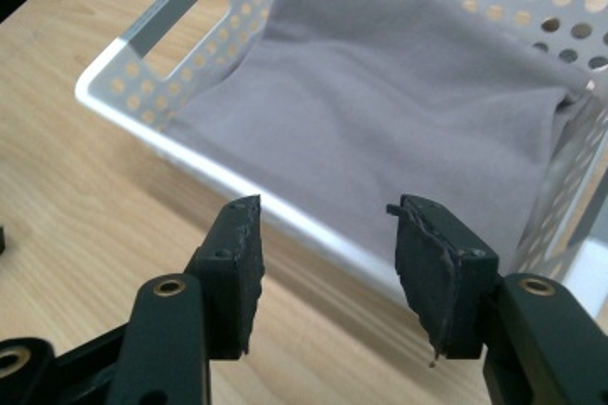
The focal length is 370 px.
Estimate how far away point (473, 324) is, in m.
0.07
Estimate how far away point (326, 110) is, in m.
0.23
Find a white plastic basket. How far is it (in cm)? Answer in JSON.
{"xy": [600, 32], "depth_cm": 17.6}
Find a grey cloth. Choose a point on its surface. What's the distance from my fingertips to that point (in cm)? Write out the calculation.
Where the fingertips would meet: at (329, 223), depth: about 11.2 cm
Grey cloth: at (384, 102), depth: about 22.8 cm
Ahead = object depth - fingertip depth = 22.8 - 11.2 = 11.6 cm
Right of the fingertips: about 4.4 cm
Down from the fingertips: about -6.9 cm
Distance = sqrt(ahead^2 + right^2 + down^2) = sqrt(11.6^2 + 4.4^2 + (-6.9)^2) = 14.2 cm
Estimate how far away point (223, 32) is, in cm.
27.2
